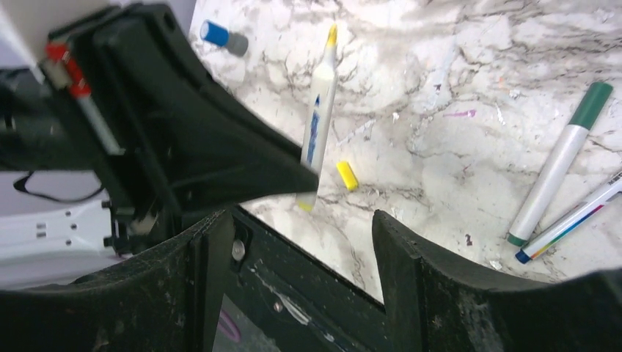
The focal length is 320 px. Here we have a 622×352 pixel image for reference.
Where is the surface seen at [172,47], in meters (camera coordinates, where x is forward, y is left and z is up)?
(0.148, 0.066, 0.061)

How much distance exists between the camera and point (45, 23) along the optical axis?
114 mm

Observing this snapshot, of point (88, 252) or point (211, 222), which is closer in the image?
point (211, 222)

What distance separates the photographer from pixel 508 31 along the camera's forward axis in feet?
0.828

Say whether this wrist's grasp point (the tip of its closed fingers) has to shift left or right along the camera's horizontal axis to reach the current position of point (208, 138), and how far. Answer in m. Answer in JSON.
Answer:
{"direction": "left", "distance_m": 0.047}

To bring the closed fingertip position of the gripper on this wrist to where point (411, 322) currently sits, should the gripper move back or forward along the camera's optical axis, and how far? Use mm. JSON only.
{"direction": "back", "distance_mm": 60}

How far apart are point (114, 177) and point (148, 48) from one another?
6.1 centimetres

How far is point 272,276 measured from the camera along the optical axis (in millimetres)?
411

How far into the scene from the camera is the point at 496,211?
250 millimetres

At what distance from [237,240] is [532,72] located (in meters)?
0.387

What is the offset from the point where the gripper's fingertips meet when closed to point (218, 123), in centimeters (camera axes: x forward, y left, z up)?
(0.4, 4.0, 4.5)

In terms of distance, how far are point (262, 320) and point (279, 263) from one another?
3.23 inches

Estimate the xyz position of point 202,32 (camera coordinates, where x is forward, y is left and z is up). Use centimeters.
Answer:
(44.1, 15.3, 20.3)

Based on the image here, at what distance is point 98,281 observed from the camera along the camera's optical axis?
0.229 ft

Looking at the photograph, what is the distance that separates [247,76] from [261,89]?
0.042 m

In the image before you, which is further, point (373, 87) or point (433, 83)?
point (373, 87)

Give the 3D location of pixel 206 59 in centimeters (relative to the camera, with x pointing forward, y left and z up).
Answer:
(55.5, 18.6, 20.7)

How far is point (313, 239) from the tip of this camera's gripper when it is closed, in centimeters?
22.9

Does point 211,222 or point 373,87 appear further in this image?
point 373,87

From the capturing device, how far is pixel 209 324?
0.114 meters

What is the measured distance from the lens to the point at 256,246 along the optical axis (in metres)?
0.437

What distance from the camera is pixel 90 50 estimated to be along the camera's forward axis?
0.118m

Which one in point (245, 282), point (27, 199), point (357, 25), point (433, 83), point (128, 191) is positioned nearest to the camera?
point (128, 191)

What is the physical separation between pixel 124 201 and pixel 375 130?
23.9cm

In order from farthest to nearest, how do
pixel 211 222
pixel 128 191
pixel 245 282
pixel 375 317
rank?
pixel 245 282
pixel 375 317
pixel 128 191
pixel 211 222

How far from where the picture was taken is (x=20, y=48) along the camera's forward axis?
0.360 ft

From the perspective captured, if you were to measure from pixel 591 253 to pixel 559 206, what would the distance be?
0.035 metres
